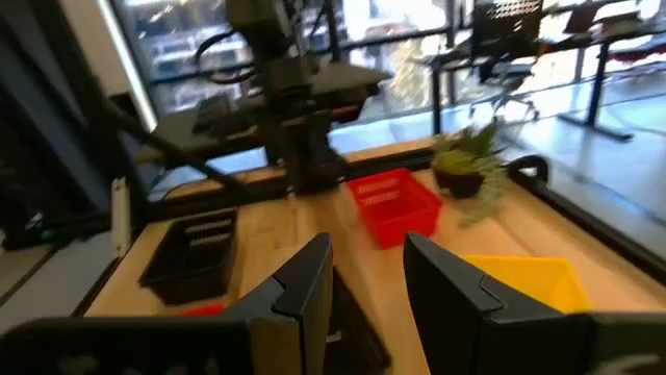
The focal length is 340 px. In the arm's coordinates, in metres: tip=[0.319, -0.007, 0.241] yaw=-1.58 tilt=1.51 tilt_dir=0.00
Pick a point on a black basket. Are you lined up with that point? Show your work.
Black basket: at (185, 275)
Where the gripper would land if it went straight down: below the image
Offset right in the image ≈ -0.234 m
Offset up in the image ≈ 0.254 m
Image right, in the arm's axes = (cos(yaw), sin(yaw)) = (cos(-1.58), sin(-1.58)) = (-0.009, -1.000)
Image up, in the arm's axes = (-sin(yaw), cos(yaw)) = (1.000, -0.009)
Move = offset right * image right + offset up * image up = -0.234 * (-0.009, -1.000) + 0.254 * (1.000, -0.009) = (0.256, 0.232) m
Goal = tip + move = (0.319, -0.007) + (0.256, 0.232) = (0.575, 0.225) m
Length of the move = sqrt(0.256^2 + 0.232^2) = 0.345 m
Lined up (within 0.02 m)? 0.345 >= 0.02, so no
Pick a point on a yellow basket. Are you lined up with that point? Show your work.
Yellow basket: at (542, 276)
Where the gripper would land if it went straight down: below the image
Offset right in the image ≈ 0.181 m
Offset up in the image ≈ 0.197 m
Image right, in the arm's axes = (cos(yaw), sin(yaw)) = (cos(-1.58), sin(-1.58)) = (-0.009, -1.000)
Image up, in the arm's axes = (-sin(yaw), cos(yaw)) = (1.000, -0.009)
Move = offset right * image right + offset up * image up = 0.181 * (-0.009, -1.000) + 0.197 * (1.000, -0.009) = (0.195, -0.183) m
Goal = tip + move = (0.319, -0.007) + (0.195, -0.183) = (0.514, -0.190) m
Length of the move = sqrt(0.195^2 + (-0.183)^2) = 0.267 m
Lined up (within 0.02 m)? 0.267 >= 0.02, so no
